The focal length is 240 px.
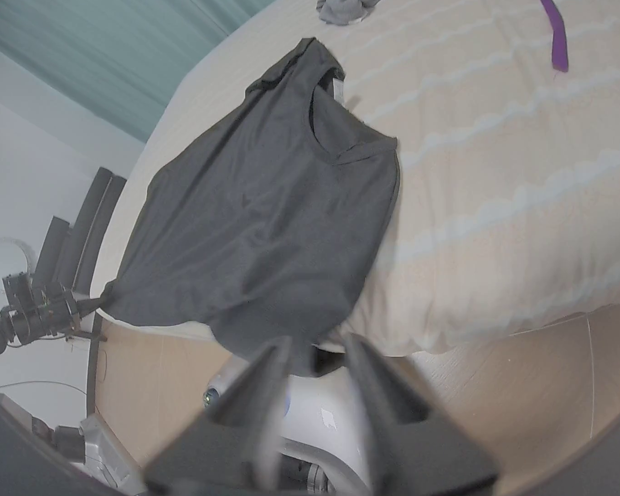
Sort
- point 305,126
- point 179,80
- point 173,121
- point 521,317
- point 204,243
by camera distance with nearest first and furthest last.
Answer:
point 521,317 < point 305,126 < point 204,243 < point 173,121 < point 179,80

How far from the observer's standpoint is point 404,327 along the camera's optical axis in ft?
0.540

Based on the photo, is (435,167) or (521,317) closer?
(521,317)

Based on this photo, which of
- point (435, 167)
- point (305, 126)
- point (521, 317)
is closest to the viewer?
point (521, 317)

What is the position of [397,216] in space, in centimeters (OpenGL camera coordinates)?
(6.8, 2.4, -17.6)

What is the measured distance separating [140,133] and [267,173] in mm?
2790

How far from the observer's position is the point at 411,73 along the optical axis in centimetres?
20.5

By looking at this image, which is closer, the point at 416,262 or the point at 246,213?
the point at 416,262

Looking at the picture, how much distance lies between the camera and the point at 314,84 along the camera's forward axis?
0.272m

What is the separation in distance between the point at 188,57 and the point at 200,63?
0.565 meters

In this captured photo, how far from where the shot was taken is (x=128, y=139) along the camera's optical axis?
2046 millimetres

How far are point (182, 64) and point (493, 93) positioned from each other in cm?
215.8

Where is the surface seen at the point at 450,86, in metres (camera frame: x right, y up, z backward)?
(0.137, 0.151, -0.174)

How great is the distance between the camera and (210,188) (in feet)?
1.160

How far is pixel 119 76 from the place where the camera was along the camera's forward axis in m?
1.374

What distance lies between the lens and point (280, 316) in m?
0.199

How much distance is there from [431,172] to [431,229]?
4.8 cm

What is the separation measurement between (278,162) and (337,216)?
12.0cm

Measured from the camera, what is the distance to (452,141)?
163 mm

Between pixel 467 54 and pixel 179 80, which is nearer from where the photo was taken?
pixel 467 54

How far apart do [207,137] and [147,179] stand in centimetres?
37.7

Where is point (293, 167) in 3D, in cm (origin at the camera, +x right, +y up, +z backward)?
(-1.9, 9.1, -25.8)

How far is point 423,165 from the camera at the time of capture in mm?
173
